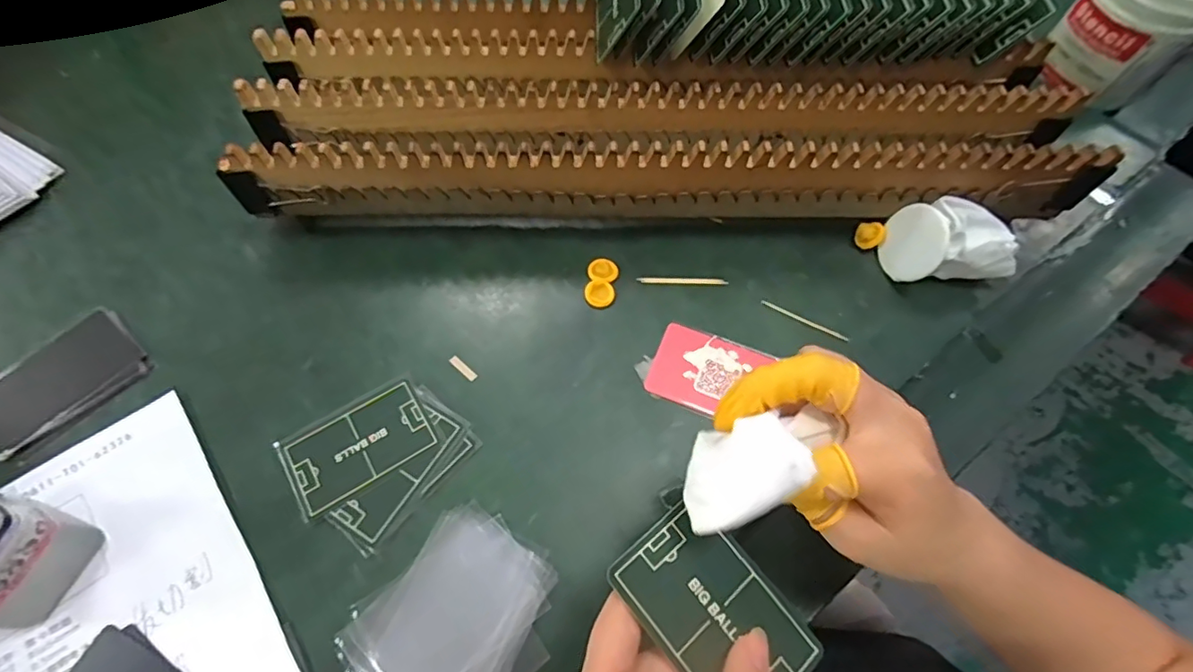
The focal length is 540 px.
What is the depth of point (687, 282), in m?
0.386
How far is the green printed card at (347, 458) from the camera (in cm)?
33.0
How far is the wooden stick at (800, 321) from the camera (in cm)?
37.8
